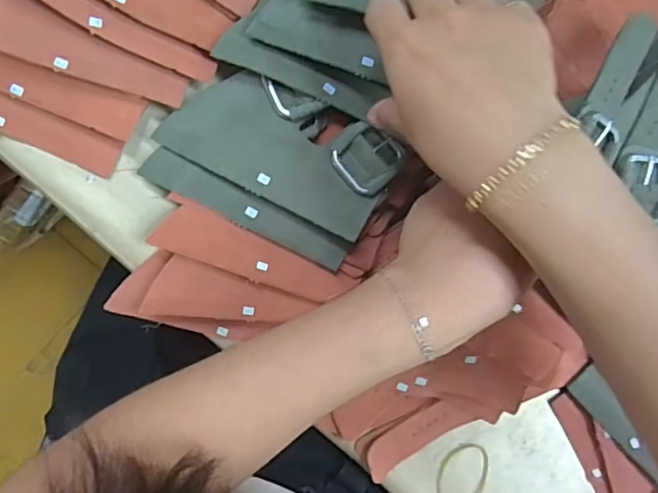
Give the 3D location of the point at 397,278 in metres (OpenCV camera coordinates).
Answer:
(0.034, 0.016, 0.284)

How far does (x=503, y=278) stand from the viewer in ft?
0.907

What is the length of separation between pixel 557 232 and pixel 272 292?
0.659 feet

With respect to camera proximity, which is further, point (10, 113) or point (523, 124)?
point (10, 113)

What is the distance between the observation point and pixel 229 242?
1.206ft

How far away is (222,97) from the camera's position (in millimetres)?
356

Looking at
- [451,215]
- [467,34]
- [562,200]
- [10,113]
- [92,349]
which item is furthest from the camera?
[92,349]

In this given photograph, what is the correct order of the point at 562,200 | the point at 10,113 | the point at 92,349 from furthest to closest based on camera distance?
the point at 92,349, the point at 10,113, the point at 562,200

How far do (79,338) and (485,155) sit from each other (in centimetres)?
46.9

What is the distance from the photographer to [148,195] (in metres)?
0.378

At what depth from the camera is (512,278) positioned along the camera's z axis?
0.280 m

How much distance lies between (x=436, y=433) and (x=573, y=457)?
0.402 feet

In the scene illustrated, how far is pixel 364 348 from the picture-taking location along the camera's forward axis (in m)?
0.271

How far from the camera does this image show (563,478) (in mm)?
473

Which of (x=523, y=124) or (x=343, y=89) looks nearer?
(x=523, y=124)

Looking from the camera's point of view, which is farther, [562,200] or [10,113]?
[10,113]

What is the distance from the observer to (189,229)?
362 mm

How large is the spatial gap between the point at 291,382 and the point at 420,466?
8.72 inches

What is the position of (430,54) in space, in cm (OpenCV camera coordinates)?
(4.8, -9.2, 26.4)

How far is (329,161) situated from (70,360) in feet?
1.201

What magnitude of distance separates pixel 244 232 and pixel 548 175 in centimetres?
20.1

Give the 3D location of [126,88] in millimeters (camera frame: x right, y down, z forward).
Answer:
(-133, -103, 344)

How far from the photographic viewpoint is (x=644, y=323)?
0.242 m
